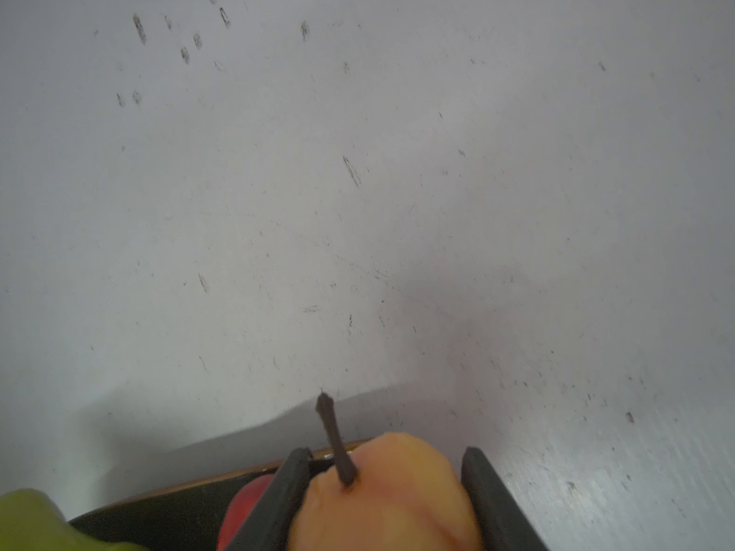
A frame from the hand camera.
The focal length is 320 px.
(1) How far away does point (112,485) sit from the point where this was shot?
Solution: 16.1 cm
(2) Work out which of point (89,129) and point (606,488) is closer to the camera.
Solution: point (606,488)
(3) 9 cm: is point (449,38) farther than that from the camera?
Solution: yep
(4) Need depth of point (493,93) from the camera.
Solution: 13.6 cm
(5) Give the depth of point (432,122) relative to the camera.
Solution: 14.2 cm
